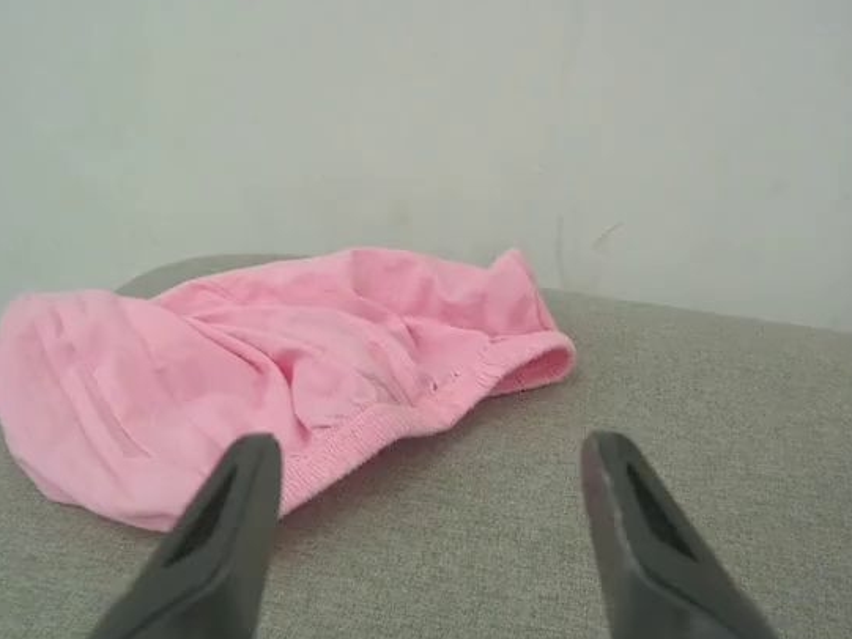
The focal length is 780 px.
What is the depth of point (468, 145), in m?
0.64
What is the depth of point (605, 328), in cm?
45.7
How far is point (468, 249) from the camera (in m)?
0.68
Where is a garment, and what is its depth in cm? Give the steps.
Location: (259, 373)
Edges: (2, 426), (574, 345)
Apparent span = sqrt((574 - 2)**2 + (426 - 345)**2) = 578 px
True span ~ 25.5 cm
Depth = focal length * true span / apparent span = 780 * 25.5 / 578 = 34.4 cm
